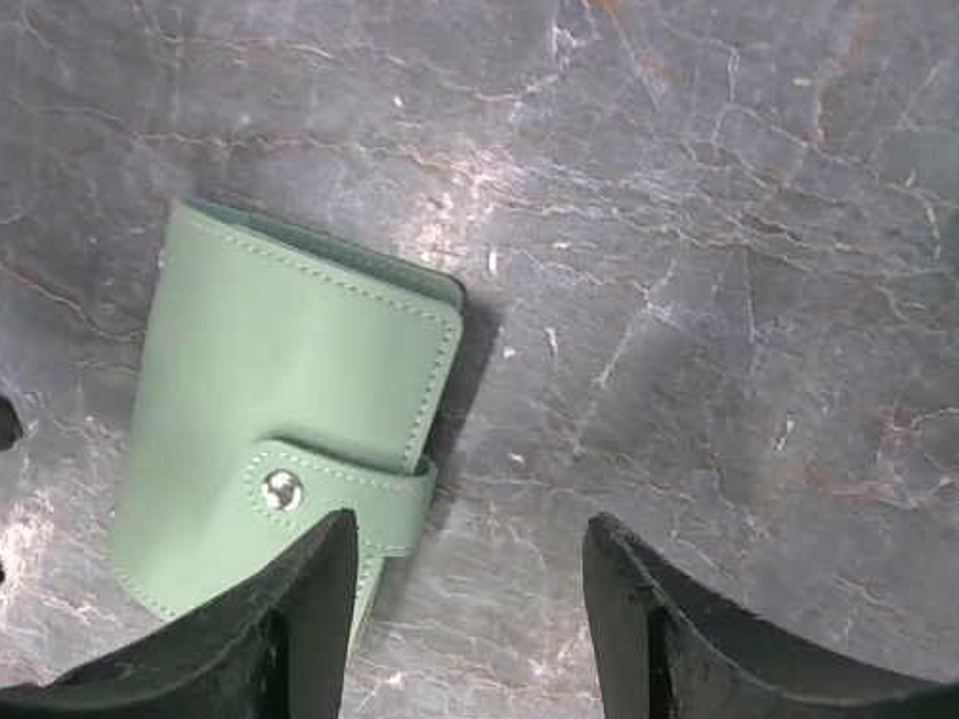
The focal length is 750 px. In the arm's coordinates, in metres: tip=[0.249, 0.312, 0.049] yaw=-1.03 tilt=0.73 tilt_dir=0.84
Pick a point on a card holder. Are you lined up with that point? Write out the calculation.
Card holder: at (300, 350)
Spot straight below the gripper: (507, 481)
Offset right in the picture ≈ -0.043 m
Offset up in the picture ≈ 0.033 m
Picture right, in the arm's axes = (cos(yaw), sin(yaw)) = (cos(-1.03), sin(-1.03)) = (0.515, -0.857)
Picture up, in the arm's axes = (-sin(yaw), cos(yaw)) = (0.857, 0.515)
Move = offset right × picture right + offset up × picture up = -0.043 × (0.515, -0.857) + 0.033 × (0.857, 0.515) = (0.006, 0.054) m
Target = tip + move = (0.249, 0.312) + (0.006, 0.054) = (0.255, 0.366) m
Length of the move = √(0.006² + 0.054²) = 0.054 m
Lined up (within 0.02 m)? 0.054 ≥ 0.02, so no
